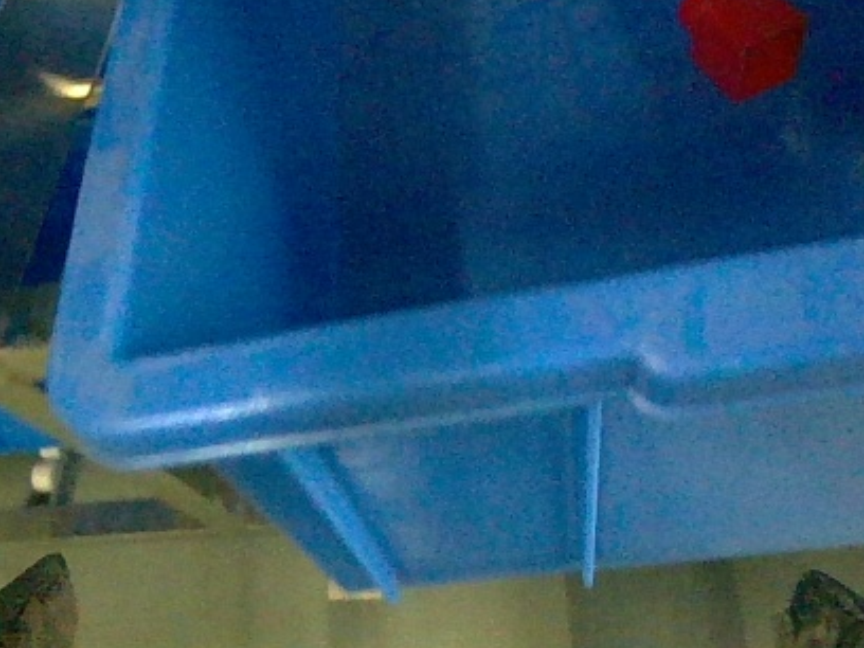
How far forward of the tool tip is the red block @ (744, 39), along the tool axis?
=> ~13.0 inches
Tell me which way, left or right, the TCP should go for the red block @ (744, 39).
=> right
